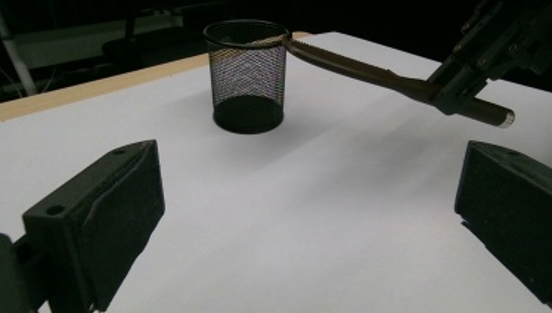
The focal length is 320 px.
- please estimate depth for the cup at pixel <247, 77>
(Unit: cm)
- approx. 31.4 cm
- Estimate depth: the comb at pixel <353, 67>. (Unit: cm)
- approx. 24.4 cm
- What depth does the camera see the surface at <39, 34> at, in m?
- approx. 1.402 m
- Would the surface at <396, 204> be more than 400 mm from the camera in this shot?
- no
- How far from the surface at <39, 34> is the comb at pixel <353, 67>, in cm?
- approx. 164.2 cm
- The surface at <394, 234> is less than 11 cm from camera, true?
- no
